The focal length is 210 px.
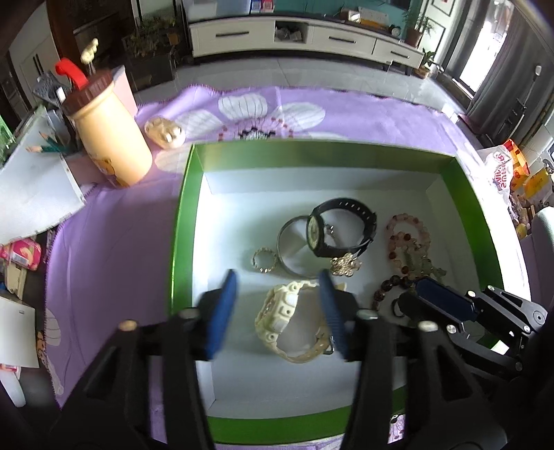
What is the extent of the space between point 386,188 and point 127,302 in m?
0.30

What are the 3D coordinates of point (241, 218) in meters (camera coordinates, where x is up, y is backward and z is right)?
(0.001, -0.202, -0.034)

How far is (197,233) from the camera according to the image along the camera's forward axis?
0.16 metres

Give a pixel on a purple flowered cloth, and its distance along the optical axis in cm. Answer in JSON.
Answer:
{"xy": [114, 222], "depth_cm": 19.1}

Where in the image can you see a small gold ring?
(264, 260)

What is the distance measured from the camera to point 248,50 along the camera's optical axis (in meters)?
1.22

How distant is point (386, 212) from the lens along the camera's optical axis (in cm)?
21.4

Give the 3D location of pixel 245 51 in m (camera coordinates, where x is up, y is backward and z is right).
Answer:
(1.263, -1.219, -0.236)

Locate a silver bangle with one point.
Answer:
(294,246)

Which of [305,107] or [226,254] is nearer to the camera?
[226,254]

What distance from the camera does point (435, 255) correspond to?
0.630 ft

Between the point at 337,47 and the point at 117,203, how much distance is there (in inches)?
71.13

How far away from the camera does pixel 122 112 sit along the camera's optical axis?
0.16m

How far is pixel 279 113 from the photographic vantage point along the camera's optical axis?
0.28m

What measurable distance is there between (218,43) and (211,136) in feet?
4.79

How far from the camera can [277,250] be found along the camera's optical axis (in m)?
0.18

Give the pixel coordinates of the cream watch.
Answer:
[291,322]

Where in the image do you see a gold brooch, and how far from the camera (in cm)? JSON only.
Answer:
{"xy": [344, 265], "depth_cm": 17.1}

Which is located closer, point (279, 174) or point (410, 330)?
point (410, 330)

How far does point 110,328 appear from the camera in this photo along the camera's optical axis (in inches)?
5.51

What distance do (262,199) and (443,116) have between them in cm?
50.4

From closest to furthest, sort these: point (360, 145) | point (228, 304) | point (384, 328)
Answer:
point (384, 328)
point (228, 304)
point (360, 145)

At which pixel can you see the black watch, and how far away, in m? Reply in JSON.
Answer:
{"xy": [341, 227], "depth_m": 0.204}
